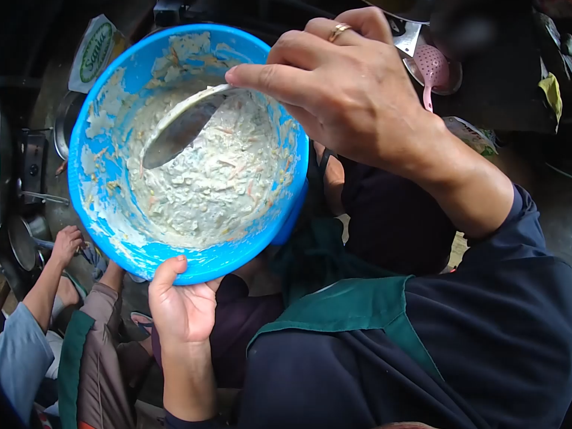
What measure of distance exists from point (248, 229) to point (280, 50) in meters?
0.20

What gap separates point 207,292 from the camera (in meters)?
0.24

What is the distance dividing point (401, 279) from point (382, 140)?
16.1 cm

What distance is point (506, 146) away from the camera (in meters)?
0.69

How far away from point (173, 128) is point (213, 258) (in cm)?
14.7

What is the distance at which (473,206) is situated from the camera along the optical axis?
5.96 inches

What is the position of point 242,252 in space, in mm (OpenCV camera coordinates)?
(-47, 40, 241)

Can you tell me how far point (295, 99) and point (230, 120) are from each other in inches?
8.12

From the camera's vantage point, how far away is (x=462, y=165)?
0.444 ft

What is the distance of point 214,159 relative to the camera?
0.939 ft

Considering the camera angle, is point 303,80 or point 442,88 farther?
point 442,88

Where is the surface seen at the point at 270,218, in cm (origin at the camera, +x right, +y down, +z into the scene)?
(-1.7, 0.5, 25.4)

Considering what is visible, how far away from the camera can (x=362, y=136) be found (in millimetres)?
118

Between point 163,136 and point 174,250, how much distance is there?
15.4 cm

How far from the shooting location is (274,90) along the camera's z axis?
113 millimetres

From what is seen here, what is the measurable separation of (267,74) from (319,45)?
34 mm

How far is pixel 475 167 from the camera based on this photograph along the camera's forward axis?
13.9cm

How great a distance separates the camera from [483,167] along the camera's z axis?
0.14 metres

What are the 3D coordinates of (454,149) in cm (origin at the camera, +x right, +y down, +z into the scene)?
(12.4, -5.0, 13.2)
